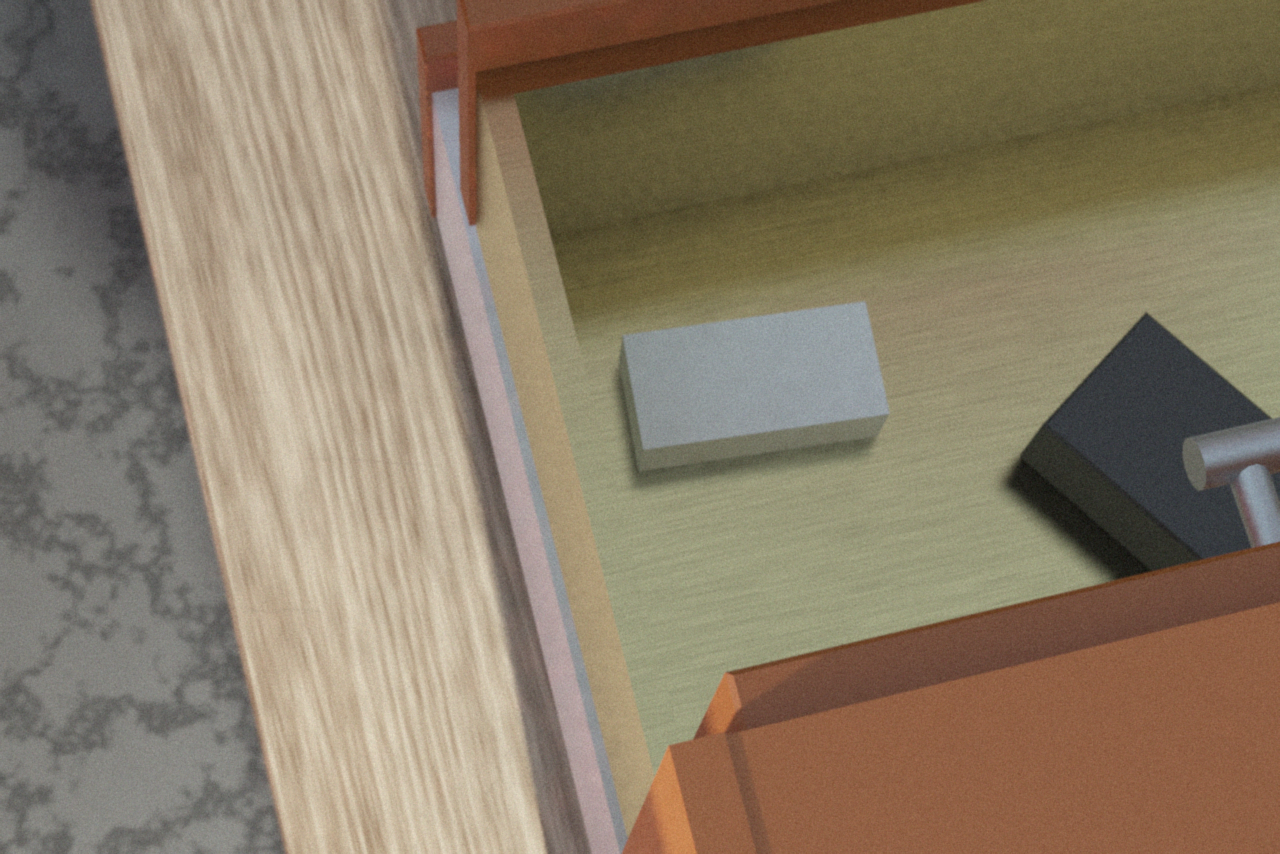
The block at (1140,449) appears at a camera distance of 632 millimetres.
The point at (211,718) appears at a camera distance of 1656 millimetres.
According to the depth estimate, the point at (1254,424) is 457 millimetres from the camera.
